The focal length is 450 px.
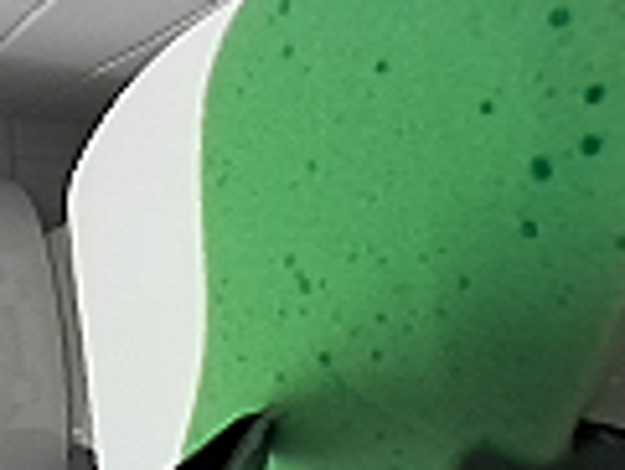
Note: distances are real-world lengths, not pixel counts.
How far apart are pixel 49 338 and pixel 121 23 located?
0.917 ft

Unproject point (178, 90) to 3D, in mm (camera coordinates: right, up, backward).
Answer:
(-68, 74, -235)

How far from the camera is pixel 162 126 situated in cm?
24.6

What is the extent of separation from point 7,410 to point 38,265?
0.125 metres

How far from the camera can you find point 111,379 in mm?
304

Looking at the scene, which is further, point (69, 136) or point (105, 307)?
point (69, 136)

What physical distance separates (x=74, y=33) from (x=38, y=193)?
284mm

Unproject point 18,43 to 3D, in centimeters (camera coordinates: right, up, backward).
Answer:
(-22.6, 14.8, -36.0)

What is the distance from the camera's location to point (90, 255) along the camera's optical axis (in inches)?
12.22

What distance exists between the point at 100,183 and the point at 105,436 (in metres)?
0.171

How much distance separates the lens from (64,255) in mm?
432

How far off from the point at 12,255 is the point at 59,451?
18.5 centimetres

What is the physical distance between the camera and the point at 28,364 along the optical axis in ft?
1.333

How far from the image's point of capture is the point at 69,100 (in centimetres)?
48.8

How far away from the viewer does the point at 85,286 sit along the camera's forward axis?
319mm

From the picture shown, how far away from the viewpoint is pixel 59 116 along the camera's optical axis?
1.775 ft

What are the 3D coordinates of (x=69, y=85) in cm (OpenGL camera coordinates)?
(-23.2, 14.4, -44.5)

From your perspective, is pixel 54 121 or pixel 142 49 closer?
pixel 142 49

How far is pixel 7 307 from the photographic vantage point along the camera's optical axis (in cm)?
40.1

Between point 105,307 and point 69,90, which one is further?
point 69,90

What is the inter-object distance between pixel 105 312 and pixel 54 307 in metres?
0.162
